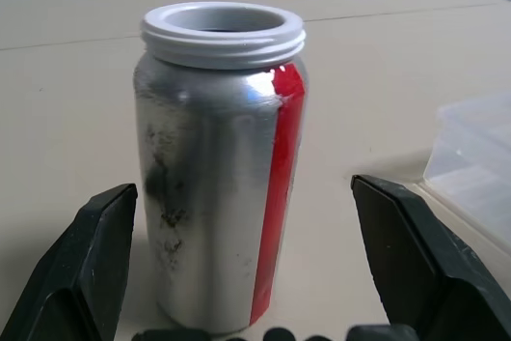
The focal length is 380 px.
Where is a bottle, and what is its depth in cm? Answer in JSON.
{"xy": [223, 167], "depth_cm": 10.7}
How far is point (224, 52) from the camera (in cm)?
9.4
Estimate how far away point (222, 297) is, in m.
0.138
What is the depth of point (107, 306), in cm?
9.2
